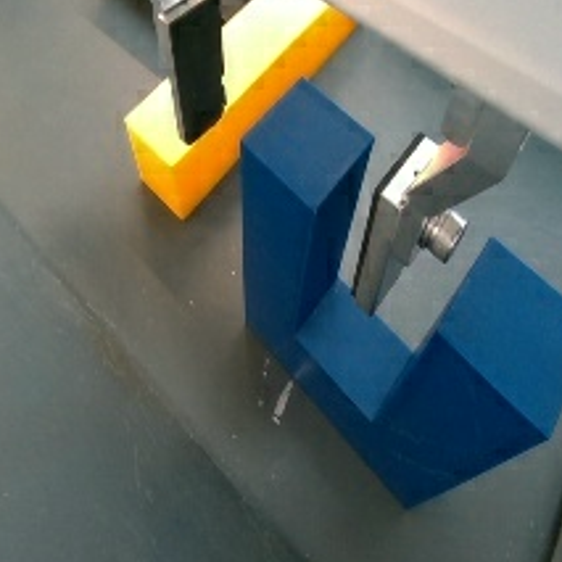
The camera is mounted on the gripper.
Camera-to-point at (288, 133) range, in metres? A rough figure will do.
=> 0.13
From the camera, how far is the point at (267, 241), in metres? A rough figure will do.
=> 0.15
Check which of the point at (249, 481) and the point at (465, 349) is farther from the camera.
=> point at (249, 481)
